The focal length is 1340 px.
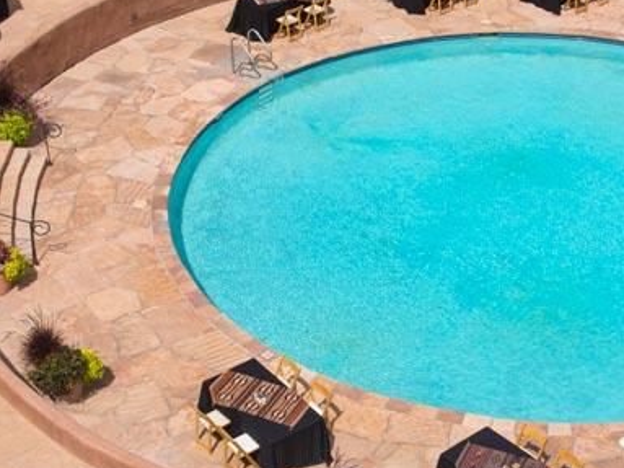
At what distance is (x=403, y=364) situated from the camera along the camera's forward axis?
19.6 metres

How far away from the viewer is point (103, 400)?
18.5 m

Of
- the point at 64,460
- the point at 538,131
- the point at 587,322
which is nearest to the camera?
the point at 64,460

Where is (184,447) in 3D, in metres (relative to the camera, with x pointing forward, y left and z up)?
(17.58, 1.66, -2.80)

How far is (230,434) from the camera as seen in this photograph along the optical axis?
56.2ft

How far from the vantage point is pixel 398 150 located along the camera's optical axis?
2517 centimetres

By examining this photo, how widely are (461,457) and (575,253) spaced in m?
6.66

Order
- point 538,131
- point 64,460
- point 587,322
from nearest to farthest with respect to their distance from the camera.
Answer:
point 64,460 < point 587,322 < point 538,131

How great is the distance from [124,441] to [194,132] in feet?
28.0

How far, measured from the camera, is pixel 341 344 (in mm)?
20168

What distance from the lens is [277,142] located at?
25.4 m

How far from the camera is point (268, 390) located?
17496mm

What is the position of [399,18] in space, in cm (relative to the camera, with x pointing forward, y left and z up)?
(2884, -189, 458)

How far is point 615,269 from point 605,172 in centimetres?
322

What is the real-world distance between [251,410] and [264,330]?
3.54 metres

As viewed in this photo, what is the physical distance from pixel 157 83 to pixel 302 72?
2.91 m

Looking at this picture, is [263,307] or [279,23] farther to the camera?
[279,23]

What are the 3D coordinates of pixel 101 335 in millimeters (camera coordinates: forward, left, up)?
(19817, 3071, -1489)

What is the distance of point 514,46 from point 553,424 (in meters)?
12.5

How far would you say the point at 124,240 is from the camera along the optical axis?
2191 cm

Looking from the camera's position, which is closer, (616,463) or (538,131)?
(616,463)

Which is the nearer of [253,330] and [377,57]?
[253,330]

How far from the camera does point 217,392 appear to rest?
17533mm
